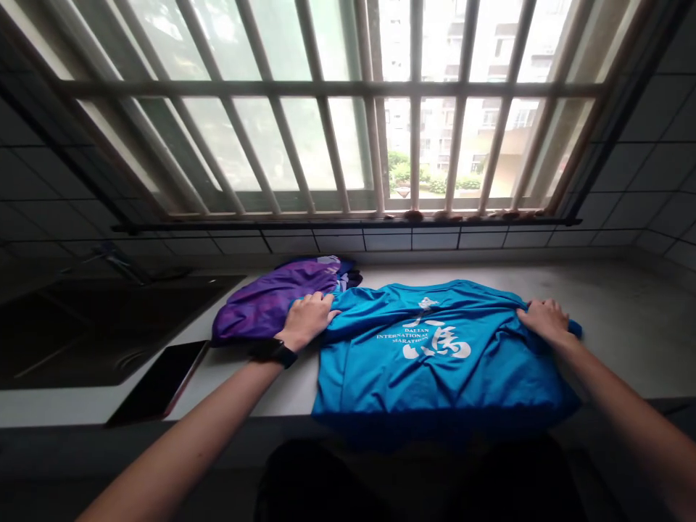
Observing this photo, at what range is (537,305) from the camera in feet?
1.27

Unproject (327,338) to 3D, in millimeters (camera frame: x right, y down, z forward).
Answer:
(-37, 201, 467)

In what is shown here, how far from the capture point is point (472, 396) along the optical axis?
12.20 inches

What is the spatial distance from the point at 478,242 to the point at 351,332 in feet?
1.72

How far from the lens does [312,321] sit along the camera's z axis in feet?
1.38

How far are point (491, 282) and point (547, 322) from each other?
10.43 inches

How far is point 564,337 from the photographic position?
29.7 centimetres

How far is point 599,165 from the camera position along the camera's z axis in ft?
1.45

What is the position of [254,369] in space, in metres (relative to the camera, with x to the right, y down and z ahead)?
(-0.118, 0.190, 0.337)

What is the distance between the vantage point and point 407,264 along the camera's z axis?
0.77m

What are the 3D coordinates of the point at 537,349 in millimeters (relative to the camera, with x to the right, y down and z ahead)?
(347, 220, 343)

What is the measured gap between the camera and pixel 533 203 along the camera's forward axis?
641 mm

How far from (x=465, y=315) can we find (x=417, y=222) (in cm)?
37.2

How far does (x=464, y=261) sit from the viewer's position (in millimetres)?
726

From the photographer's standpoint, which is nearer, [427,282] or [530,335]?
[530,335]

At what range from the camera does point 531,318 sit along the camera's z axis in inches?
14.41

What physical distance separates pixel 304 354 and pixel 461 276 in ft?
1.61

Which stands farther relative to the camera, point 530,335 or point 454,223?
point 454,223

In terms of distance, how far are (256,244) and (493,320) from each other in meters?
0.76

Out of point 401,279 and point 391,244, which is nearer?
point 401,279

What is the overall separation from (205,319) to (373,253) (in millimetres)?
477
